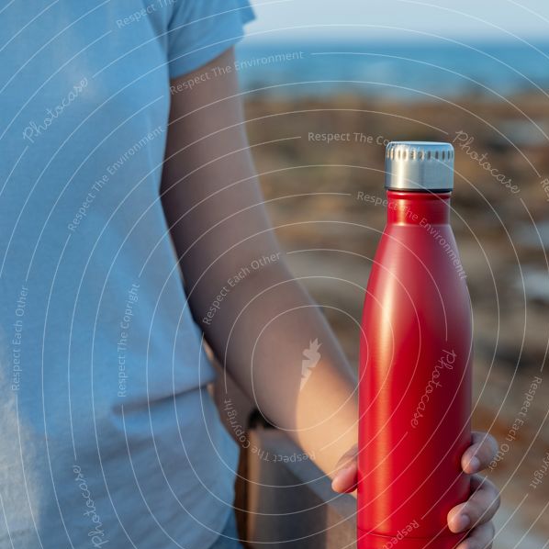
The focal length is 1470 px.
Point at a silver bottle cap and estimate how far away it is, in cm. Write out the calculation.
Pixel: (420, 165)
Edge pixels: (386, 163), (453, 167)
Apparent size = sqrt((453 - 386)**2 + (167 - 163)**2) = 67 px
Real size ~ 4.1 cm
Distance = focal length * real size / apparent size = 1470 * 4.1 / 67 = 90.0 cm
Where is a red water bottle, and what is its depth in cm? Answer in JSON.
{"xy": [412, 373], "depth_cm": 91.2}
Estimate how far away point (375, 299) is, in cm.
92.2
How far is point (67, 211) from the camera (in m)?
1.076
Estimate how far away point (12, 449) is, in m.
1.053
